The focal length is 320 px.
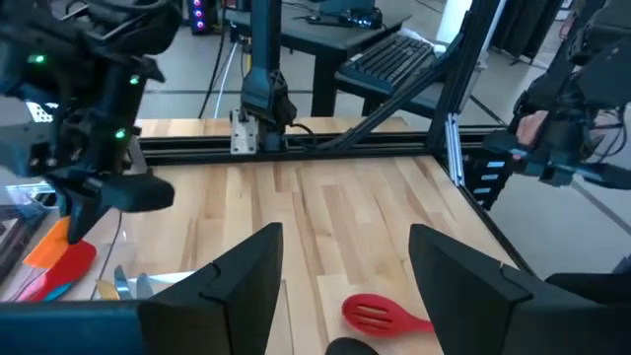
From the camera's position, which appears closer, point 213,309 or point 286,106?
point 213,309

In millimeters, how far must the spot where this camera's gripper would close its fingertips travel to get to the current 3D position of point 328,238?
410

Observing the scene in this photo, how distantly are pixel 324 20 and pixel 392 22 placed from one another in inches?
11.02

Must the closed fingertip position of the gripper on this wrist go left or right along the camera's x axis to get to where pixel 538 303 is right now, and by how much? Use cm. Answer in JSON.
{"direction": "right", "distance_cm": 3.0}

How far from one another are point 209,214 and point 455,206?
1.466 feet

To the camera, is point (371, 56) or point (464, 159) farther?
point (371, 56)

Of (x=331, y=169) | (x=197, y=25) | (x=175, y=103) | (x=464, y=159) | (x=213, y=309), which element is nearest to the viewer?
(x=213, y=309)

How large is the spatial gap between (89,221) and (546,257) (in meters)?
1.952

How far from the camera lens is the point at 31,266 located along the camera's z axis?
42.2 centimetres

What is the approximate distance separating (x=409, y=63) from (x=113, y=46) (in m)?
0.806

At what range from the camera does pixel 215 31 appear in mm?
3838

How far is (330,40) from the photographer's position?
0.880 m

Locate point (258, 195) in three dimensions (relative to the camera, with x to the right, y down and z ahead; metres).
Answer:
(-0.107, 0.027, 0.575)

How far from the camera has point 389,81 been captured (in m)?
0.805

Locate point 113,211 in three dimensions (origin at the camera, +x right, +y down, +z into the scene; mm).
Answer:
(-333, 51, 515)

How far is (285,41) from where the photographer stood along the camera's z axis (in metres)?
0.917

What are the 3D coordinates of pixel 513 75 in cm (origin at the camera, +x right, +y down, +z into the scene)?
(221.6, -119.5, 359.8)

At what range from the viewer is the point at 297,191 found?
23.38 inches

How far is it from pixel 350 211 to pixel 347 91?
1.485 feet

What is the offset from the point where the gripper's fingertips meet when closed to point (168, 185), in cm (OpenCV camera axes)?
(-17.2, -1.3, 23.4)

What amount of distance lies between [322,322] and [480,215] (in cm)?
36.6

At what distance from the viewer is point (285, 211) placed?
0.552 m

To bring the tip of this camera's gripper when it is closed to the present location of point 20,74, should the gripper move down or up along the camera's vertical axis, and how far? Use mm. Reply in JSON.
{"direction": "up", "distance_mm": 102}

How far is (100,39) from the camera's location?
283mm

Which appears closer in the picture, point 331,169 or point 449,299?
point 449,299

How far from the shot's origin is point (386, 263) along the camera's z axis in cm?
48.5

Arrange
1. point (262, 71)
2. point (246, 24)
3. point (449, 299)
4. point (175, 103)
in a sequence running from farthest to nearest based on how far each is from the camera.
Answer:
point (175, 103)
point (246, 24)
point (262, 71)
point (449, 299)
